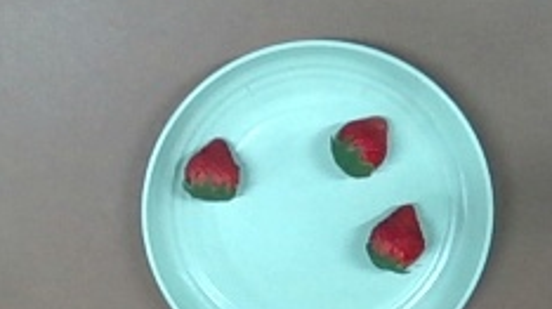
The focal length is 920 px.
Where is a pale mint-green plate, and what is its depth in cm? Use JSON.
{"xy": [265, 274], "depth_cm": 55.3}
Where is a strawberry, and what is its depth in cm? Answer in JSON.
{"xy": [397, 244], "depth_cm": 51.8}
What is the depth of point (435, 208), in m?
0.53
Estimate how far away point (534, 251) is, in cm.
54.0
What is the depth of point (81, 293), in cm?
57.0
